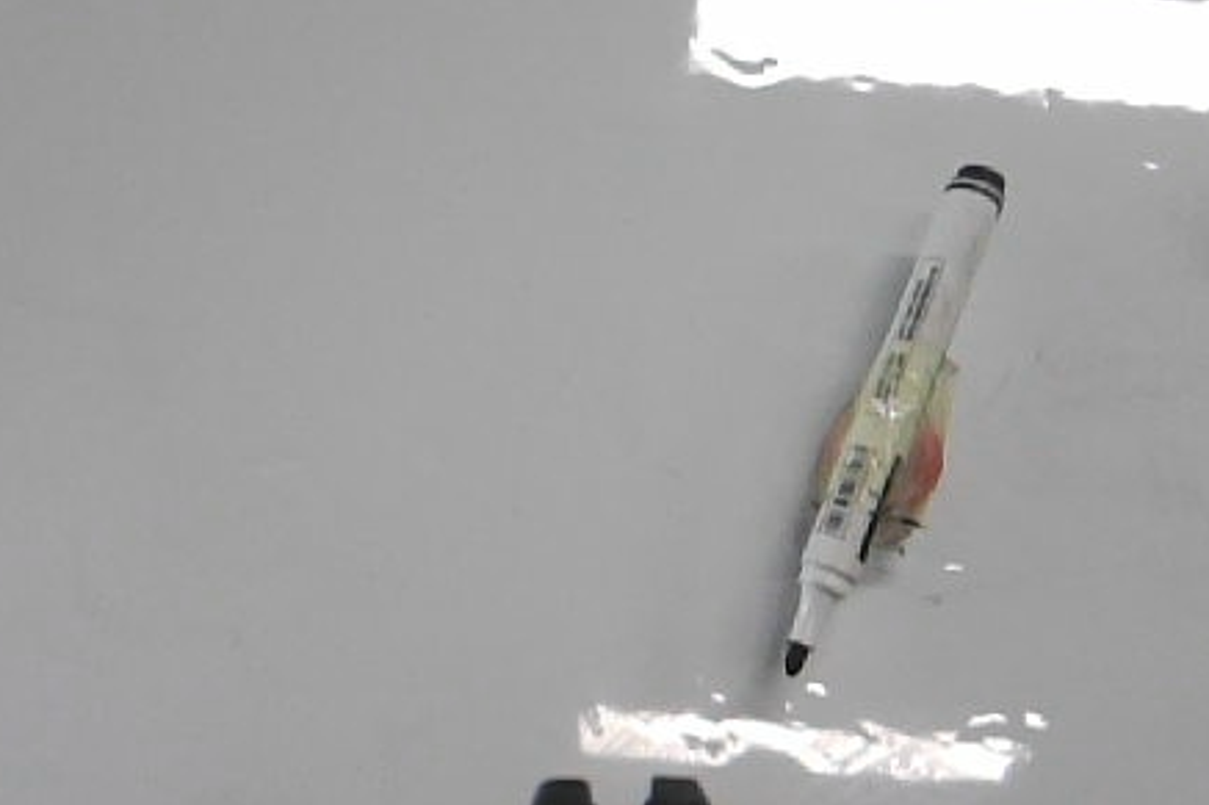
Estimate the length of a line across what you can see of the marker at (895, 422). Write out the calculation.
Real size ~ 2.4 cm
Opposite edges: (847, 412), (944, 434)
Size in the image = sqrt((944 - 847)**2 + (434 - 412)**2) = 99 px
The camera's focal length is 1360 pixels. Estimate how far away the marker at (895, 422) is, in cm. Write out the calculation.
Distance = focal length * real size / size in the image = 1360 * 2.4 / 99 = 33.0 cm
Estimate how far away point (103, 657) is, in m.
0.318
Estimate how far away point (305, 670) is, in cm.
32.2
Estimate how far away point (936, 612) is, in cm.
34.2
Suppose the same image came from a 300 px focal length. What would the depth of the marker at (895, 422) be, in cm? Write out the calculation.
Distance = focal length * real size / size in the image = 300 * 2.4 / 99 = 7.3 cm
